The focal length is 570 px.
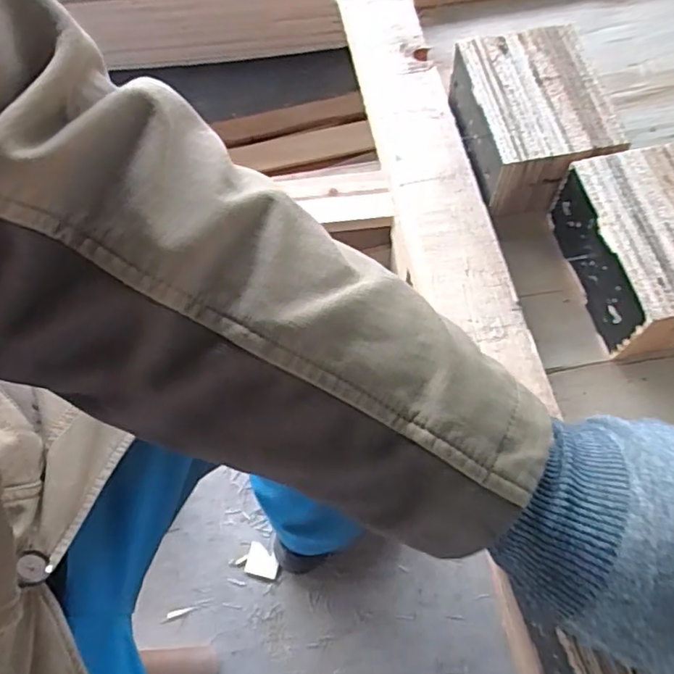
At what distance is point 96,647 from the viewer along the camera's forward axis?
1.247 ft

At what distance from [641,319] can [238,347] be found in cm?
25.4

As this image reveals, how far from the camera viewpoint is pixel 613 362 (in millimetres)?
374

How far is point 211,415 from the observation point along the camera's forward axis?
8.57 inches

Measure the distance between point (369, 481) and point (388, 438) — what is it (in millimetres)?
24

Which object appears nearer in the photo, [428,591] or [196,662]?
[196,662]

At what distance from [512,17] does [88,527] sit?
565 millimetres

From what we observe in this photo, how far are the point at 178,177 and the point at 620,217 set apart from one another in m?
0.278

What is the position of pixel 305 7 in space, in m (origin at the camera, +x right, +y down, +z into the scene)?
(-0.061, -0.639, 1.096)

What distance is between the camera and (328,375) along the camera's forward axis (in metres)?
0.207

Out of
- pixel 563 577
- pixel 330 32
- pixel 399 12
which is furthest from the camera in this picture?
pixel 330 32

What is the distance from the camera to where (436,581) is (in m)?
0.877

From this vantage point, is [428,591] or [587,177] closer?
[587,177]

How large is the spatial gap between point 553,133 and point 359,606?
2.422 ft

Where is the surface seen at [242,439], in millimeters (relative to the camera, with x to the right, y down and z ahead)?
(-37, 40, 223)

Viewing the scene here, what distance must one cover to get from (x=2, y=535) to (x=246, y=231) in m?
0.151

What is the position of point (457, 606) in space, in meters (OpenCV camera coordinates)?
(0.184, 0.413, 0.864)

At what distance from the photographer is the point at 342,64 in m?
1.237

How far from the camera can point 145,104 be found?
202 mm

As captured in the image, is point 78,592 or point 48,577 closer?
point 48,577

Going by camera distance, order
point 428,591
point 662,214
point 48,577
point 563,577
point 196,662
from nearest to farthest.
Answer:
point 563,577, point 48,577, point 662,214, point 196,662, point 428,591

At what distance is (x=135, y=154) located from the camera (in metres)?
0.195

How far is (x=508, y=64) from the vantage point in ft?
1.351
